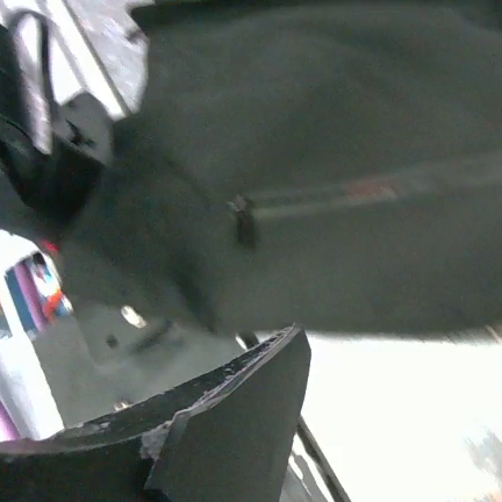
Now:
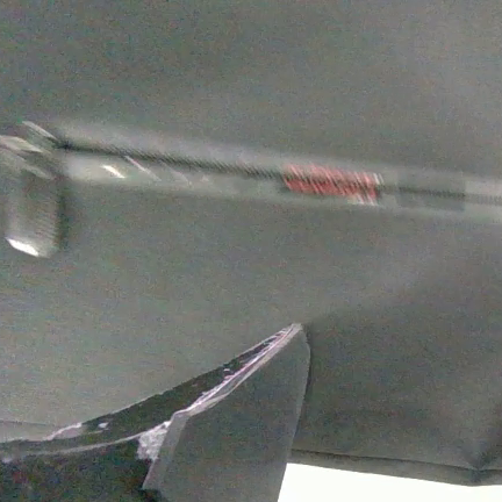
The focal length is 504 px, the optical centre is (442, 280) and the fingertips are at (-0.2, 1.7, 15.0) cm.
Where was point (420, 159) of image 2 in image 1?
[420, 161]
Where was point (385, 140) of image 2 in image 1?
[399, 156]
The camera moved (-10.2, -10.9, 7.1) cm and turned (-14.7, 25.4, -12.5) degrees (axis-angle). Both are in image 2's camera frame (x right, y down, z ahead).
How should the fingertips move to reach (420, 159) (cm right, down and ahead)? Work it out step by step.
In image 1: (420, 161)
Lens distortion: small
With the camera's turn undone = (420, 161) rotated by (14.7, -25.4, 12.5) degrees = (211, -45)
Parallax in x = 211 - 420 = -209 px
Pixels from centre = 211 - 442 = -231 px
Depth = (focal length × move right - pixels from centre × move ahead) / parallax = (504 × (-10.2) - (-231) × 7.1) / (-209) = (-5140.8 - (-1640.1)) / (-209) = -3500.7 / (-209) = 16.7 cm
Right of the camera = (x - centre x) × depth / focal length = (420 - 442) × 16.7 / 504 = -0.7 cm
Down from the camera = (y - centre y) × depth / focal length = (159 - 280) × 16.7 / 504 = -4.0 cm
Offset = (right, down, depth) - fingertips = (-0.7, -4.0, 16.7) - (-0.2, 1.7, 15.0) = (-0.5, -5.7, 1.7) cm
Is that point where the fingertips would close? no
